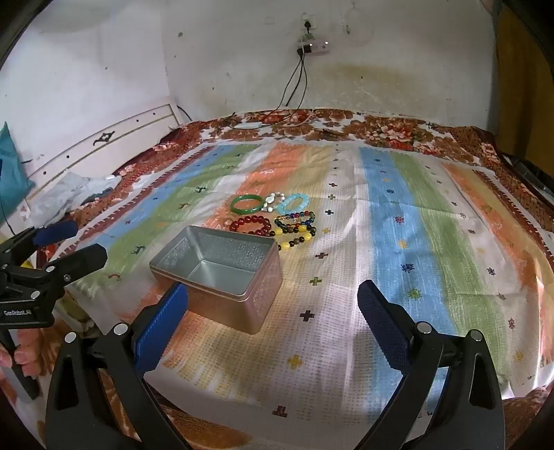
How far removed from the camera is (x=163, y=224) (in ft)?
1.375

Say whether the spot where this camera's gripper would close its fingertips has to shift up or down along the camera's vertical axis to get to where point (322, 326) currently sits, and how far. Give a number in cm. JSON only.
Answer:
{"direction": "down", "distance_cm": 7.2}

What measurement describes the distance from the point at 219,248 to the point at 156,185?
1.548 ft

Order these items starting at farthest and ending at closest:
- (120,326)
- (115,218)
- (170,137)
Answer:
1. (170,137)
2. (115,218)
3. (120,326)

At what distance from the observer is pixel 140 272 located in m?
0.302

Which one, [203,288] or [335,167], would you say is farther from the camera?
[335,167]

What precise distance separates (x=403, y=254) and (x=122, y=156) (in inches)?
48.10

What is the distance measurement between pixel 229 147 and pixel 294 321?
0.789 m

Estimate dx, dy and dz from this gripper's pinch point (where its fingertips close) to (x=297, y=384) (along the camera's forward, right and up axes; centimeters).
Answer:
(3.1, 1.9, -11.3)

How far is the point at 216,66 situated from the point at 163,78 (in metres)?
0.420

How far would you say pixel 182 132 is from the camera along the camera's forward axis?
1.079 meters

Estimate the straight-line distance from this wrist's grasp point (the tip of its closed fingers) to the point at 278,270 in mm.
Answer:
128

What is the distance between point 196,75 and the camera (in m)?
1.036

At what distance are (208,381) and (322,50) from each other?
1242 mm

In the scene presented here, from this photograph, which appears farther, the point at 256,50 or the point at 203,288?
the point at 256,50

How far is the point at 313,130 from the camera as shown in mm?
888

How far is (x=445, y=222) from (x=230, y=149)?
77.6cm

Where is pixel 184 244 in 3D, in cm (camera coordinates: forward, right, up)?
(28.5, -13.2, -2.6)

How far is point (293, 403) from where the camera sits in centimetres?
14.5

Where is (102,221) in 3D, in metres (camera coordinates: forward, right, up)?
(0.457, -0.493, 0.016)

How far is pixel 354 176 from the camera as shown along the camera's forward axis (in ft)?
1.692

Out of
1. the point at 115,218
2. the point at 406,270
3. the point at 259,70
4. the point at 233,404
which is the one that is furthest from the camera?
the point at 259,70

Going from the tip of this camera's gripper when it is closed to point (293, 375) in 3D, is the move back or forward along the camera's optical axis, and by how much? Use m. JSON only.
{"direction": "forward", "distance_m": 0.039}

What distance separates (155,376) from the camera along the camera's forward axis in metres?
0.158

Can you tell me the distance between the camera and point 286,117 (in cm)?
103.6

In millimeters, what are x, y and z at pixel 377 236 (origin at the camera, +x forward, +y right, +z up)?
(335, 173, -17)

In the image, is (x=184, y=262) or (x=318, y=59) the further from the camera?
(x=318, y=59)
